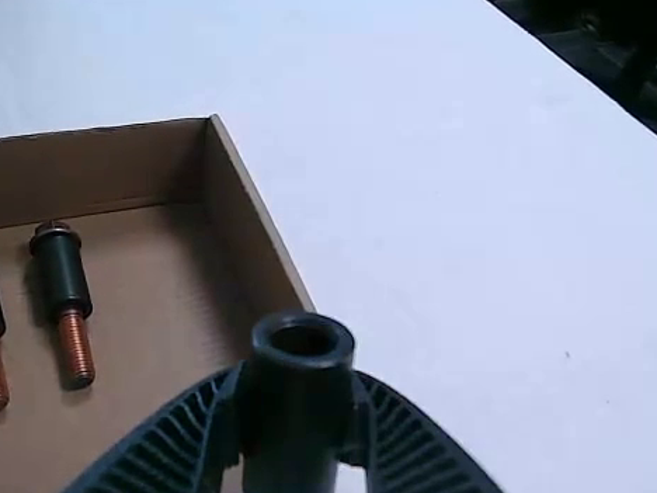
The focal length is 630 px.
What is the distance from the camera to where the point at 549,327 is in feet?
0.965

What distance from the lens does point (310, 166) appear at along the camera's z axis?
0.346 m

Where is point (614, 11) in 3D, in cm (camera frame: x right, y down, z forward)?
(64.1, -52.5, 146.6)

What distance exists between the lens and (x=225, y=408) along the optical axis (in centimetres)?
11.7

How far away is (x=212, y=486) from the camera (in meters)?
0.103

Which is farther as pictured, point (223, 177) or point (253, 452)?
point (223, 177)

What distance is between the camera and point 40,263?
25.5 cm

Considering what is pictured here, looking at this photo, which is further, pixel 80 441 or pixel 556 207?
pixel 556 207

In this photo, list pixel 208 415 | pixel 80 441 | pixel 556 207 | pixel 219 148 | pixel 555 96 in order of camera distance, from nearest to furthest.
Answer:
pixel 208 415 → pixel 80 441 → pixel 219 148 → pixel 556 207 → pixel 555 96

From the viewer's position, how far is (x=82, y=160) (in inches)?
10.57

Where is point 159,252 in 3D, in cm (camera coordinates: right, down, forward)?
(-7.6, 0.3, 28.4)

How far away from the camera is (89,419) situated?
8.89 inches

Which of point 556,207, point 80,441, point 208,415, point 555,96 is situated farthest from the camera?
point 555,96

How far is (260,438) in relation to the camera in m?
0.121

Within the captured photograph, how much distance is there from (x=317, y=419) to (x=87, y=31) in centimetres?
35.7

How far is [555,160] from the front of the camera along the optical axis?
387 mm

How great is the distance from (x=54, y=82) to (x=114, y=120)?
0.047 m

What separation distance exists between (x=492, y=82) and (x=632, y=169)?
0.352ft

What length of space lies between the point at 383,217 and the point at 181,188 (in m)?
0.102

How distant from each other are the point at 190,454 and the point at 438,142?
30.6 centimetres

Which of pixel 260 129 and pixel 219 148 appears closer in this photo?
pixel 219 148

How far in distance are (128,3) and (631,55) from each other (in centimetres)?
137.6

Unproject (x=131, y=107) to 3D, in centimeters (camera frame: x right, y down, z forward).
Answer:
(-10.9, -7.6, 35.3)
